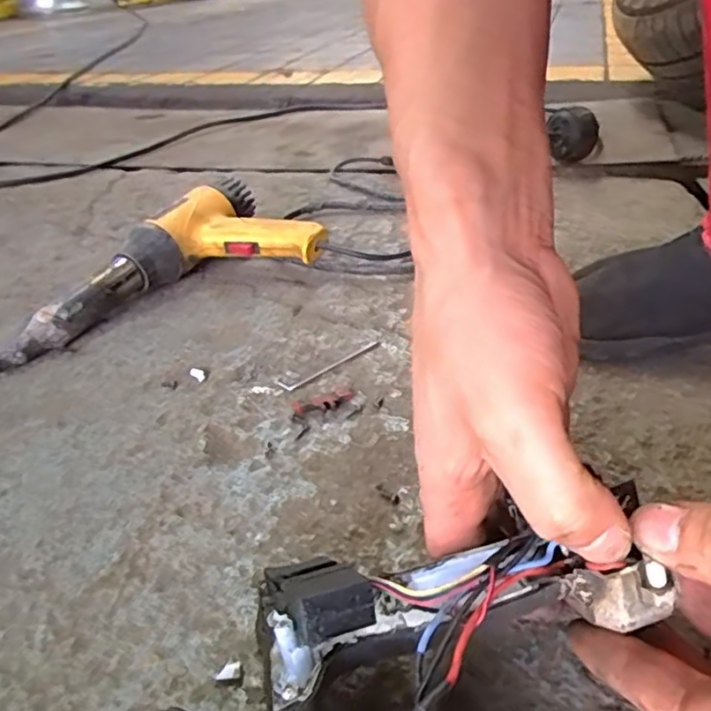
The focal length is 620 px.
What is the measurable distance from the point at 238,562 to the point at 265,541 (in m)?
0.017

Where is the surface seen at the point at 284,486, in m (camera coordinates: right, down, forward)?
(-0.040, 0.075, 0.352)

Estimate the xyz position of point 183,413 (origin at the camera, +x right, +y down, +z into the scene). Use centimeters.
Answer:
(-11.6, 3.9, 41.9)

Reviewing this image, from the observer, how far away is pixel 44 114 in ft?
4.616

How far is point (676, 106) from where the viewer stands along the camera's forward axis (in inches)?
41.54

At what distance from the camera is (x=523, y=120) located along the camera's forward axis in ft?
0.836

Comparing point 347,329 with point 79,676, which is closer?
point 79,676

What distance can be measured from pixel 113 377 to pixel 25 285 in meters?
0.246

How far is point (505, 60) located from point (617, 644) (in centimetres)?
23.2

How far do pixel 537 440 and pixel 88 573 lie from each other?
240mm

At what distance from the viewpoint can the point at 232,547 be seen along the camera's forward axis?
12.44 inches

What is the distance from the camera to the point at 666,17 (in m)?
0.872

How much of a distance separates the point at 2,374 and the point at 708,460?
490mm

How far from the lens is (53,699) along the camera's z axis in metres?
0.252

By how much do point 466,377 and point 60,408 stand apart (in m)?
0.339

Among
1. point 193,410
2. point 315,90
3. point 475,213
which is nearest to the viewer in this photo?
point 475,213

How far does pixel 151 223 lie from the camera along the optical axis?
1.881ft

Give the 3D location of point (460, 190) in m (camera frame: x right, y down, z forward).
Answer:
(0.038, -0.060, 0.226)

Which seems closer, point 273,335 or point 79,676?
point 79,676

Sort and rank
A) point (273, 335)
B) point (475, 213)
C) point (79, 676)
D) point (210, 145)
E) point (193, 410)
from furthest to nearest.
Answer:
point (210, 145)
point (273, 335)
point (193, 410)
point (79, 676)
point (475, 213)

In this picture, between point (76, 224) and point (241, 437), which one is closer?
point (241, 437)

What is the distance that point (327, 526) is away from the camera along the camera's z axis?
1.058 ft

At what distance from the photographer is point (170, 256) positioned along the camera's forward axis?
22.36 inches
